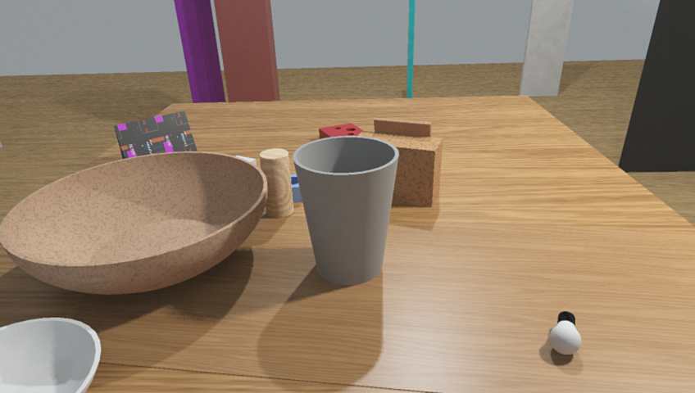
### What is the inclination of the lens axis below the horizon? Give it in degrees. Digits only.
27

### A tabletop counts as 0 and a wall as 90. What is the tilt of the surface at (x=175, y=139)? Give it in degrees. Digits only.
71

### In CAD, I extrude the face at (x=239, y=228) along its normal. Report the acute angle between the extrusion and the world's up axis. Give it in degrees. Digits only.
81

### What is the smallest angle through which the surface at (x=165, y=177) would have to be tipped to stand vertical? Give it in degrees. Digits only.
31

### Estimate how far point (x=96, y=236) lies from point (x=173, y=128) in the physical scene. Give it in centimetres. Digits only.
24.3

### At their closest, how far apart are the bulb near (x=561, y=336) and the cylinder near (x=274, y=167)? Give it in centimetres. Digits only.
29.1

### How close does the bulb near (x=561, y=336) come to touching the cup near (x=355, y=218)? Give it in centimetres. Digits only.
14.5

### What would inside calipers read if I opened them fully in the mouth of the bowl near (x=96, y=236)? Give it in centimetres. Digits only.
22.1

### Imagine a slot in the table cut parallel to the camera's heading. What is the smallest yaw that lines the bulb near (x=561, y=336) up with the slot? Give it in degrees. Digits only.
26

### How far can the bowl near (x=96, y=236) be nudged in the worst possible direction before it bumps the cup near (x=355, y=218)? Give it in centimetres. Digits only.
4.1

